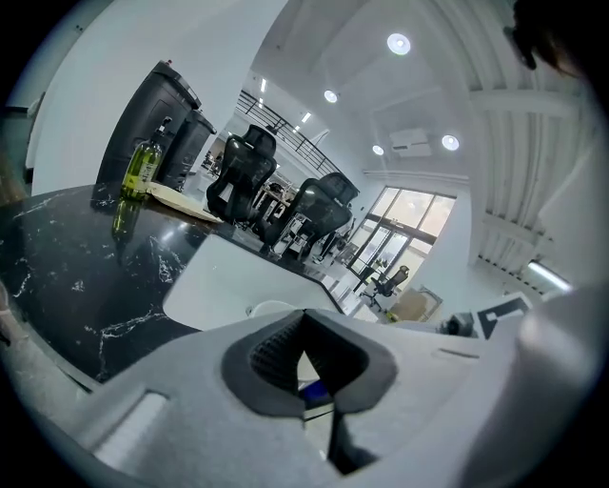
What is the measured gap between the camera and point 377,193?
6.402 meters

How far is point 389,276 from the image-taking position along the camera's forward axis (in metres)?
4.447

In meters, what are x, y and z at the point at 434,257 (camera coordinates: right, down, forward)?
(3.750, 0.467, 3.283)

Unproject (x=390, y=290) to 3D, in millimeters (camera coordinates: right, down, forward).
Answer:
(1991, 1121, 2921)

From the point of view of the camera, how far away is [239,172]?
104.6 centimetres

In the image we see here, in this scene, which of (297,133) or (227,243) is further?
(297,133)

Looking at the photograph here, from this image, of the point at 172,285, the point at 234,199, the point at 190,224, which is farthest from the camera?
the point at 234,199

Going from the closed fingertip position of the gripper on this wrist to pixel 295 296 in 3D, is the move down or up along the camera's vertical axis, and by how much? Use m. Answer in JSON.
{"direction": "down", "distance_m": 0.097}

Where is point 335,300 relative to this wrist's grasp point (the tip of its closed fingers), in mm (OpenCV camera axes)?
(107, 165, 391)

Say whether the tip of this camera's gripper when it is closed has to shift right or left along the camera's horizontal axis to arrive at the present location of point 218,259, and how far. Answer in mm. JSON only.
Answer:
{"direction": "left", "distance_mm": 194}

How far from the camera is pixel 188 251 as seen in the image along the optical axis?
0.745ft

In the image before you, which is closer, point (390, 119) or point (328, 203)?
point (328, 203)

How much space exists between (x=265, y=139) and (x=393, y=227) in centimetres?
572.5

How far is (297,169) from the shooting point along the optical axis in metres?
5.774

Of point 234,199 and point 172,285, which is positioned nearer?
point 172,285

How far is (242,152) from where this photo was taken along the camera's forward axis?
958mm

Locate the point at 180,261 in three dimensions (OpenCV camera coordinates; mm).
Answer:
(-202, 33, 190)

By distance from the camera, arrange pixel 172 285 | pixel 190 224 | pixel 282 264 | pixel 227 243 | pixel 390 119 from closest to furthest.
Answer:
pixel 172 285, pixel 190 224, pixel 227 243, pixel 282 264, pixel 390 119

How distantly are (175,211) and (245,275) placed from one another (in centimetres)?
25.7

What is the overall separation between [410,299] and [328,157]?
624.0cm

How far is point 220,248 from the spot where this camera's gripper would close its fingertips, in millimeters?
311

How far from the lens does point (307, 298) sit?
1.344ft

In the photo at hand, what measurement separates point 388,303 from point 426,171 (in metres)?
4.863

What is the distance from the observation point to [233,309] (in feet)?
0.657

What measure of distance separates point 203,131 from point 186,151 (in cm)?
30.2

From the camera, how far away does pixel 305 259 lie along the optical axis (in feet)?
4.239

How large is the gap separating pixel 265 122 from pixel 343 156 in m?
3.662
